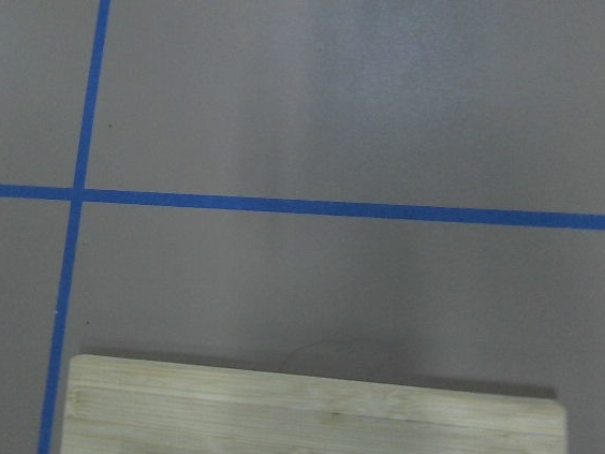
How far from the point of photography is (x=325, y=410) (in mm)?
330

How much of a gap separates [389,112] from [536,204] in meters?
0.119

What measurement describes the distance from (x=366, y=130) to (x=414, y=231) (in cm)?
8.1

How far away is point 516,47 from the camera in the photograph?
35.3cm

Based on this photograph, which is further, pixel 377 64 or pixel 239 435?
pixel 377 64

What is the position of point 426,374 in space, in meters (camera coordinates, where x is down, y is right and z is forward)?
(0.098, 0.083, 0.337)

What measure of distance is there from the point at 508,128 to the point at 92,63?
1.081 feet

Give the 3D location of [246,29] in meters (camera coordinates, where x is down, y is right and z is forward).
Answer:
(-0.156, -0.044, 0.386)

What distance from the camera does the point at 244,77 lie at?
0.382 meters

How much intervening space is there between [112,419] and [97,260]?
11.7 centimetres

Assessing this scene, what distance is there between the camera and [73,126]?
0.399 meters

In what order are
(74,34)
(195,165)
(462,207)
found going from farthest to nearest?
(74,34)
(195,165)
(462,207)

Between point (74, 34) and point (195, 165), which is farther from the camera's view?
point (74, 34)

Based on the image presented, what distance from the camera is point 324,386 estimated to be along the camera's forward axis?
332 mm

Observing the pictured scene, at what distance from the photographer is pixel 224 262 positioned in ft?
1.206

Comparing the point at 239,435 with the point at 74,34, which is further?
the point at 74,34

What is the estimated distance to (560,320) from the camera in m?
0.329

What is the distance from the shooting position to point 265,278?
1.185 feet

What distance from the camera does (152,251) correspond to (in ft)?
1.236

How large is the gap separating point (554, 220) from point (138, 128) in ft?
1.025

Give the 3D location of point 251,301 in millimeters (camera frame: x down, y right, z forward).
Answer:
(54, -37, 361)

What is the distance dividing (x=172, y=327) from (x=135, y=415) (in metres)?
0.064

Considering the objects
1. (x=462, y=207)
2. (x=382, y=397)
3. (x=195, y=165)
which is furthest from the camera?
(x=195, y=165)
